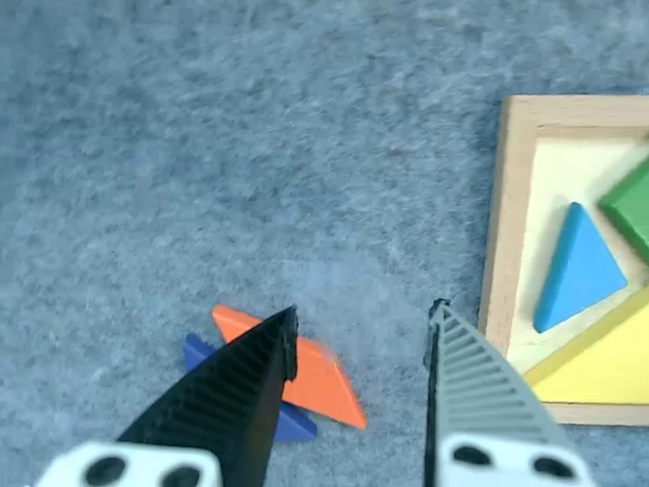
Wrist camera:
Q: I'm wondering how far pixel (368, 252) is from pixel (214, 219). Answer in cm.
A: about 5.8 cm
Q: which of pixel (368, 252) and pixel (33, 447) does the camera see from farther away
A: pixel (33, 447)
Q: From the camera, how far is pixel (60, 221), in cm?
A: about 16.9 cm
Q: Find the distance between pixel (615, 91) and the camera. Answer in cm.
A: about 15.0 cm
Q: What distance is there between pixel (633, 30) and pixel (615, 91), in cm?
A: about 1.9 cm
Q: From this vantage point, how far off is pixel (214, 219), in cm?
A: about 16.7 cm
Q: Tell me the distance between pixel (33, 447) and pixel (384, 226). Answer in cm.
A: about 18.0 cm
